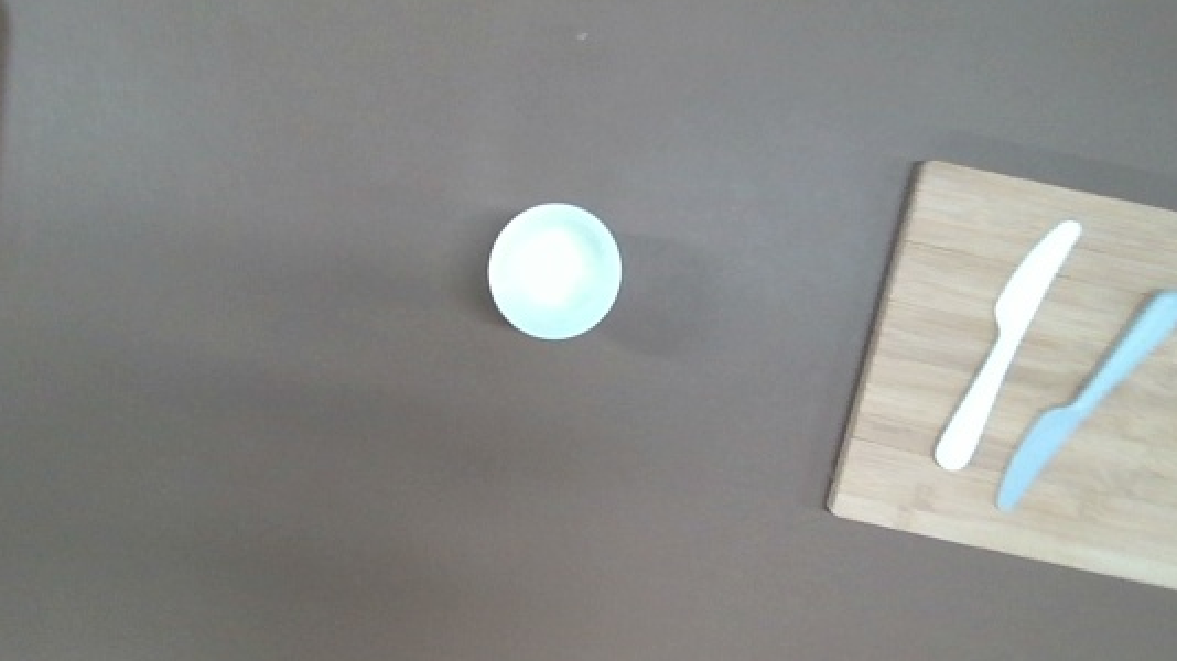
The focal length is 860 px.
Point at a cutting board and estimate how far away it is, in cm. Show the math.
Position in the image: (1122, 503)
Endpoints: (1055, 563), (1132, 203)
Size in pixels = √((1132 - 1055)² + (563 - 203)²) = 368 px
Physical size ≈ 23.8 cm
Depth = focal length × physical size / size in pixels = 860 × 23.8 / 368 = 55.6 cm
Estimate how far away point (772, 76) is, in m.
0.537
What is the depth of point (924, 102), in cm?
53.5
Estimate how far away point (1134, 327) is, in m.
0.537
